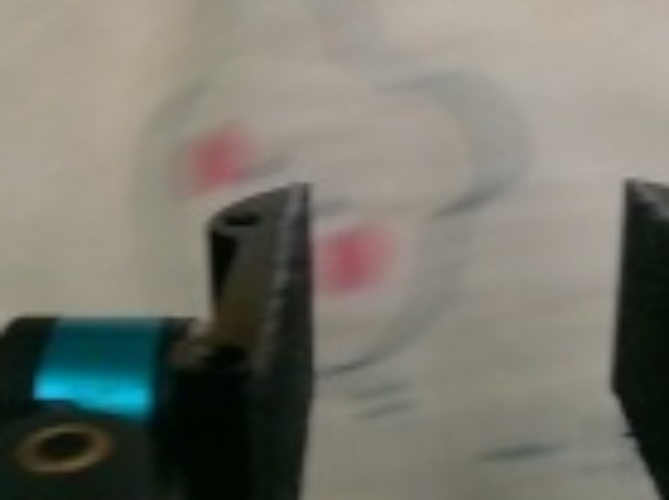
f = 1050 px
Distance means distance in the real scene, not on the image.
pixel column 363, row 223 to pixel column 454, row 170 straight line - 0.016 metres
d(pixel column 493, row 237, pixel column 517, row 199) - 0.008 metres
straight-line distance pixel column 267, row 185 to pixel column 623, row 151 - 0.054 metres
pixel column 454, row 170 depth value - 0.156 metres
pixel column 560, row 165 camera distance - 0.153 metres
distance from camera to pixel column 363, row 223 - 0.153 metres
